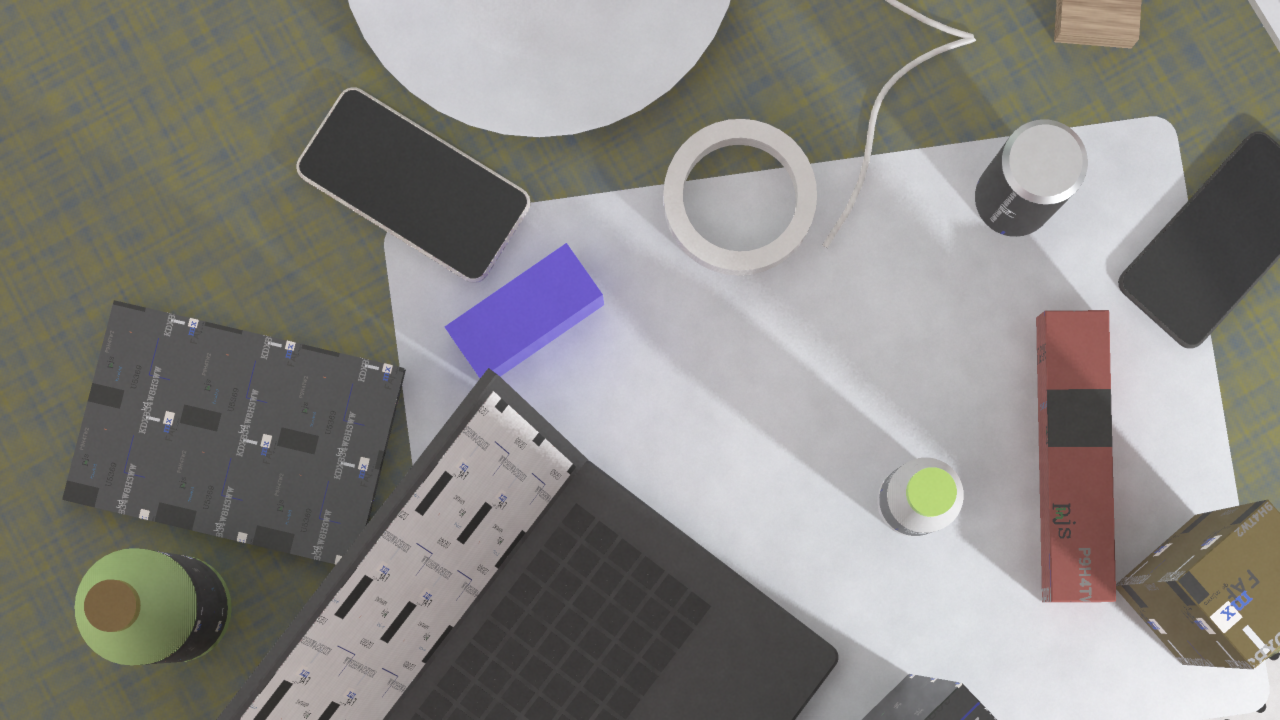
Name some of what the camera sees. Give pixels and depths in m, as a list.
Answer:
- block (526,313): 1.579 m

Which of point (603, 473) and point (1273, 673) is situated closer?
point (603, 473)

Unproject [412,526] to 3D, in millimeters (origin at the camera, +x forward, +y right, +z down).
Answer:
(1453, -135, 99)

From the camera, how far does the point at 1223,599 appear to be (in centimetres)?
141.9

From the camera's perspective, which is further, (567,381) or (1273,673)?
(1273,673)

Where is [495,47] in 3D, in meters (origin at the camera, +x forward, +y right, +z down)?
(1.647, -0.097, -0.210)

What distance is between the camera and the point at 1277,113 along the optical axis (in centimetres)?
164.5

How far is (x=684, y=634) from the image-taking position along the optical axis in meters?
1.595

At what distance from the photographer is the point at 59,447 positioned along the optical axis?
5.324ft

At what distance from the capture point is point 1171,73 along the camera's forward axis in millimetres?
1648

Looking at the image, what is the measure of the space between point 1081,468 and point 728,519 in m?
0.232

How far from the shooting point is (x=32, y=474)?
1.621 m

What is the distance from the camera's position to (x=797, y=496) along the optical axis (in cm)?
161.7

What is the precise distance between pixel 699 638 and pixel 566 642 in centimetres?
8.7

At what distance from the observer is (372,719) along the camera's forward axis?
1569mm

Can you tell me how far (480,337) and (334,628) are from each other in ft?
0.755

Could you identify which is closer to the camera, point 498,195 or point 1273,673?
point 498,195

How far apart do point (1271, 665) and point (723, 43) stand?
3.739 ft
